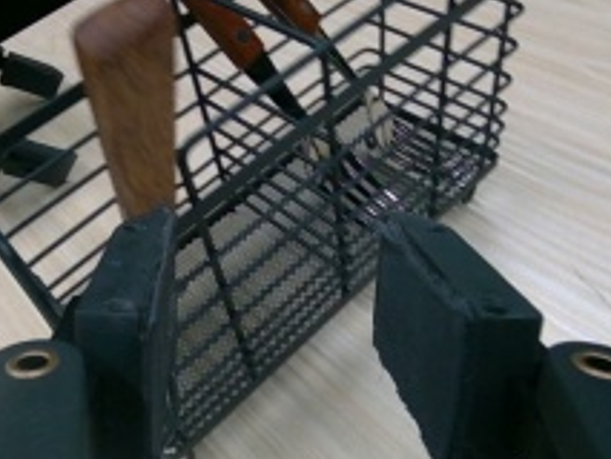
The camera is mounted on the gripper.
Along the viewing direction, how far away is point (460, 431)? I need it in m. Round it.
Approximately 0.08m.

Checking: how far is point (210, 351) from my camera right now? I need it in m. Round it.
Depth: 0.28m.

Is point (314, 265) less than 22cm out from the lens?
No

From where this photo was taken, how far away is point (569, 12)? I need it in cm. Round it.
Somewhere near 42cm.

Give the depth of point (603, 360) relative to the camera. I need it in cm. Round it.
7cm.

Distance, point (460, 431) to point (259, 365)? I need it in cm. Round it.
Around 17cm, point to point.

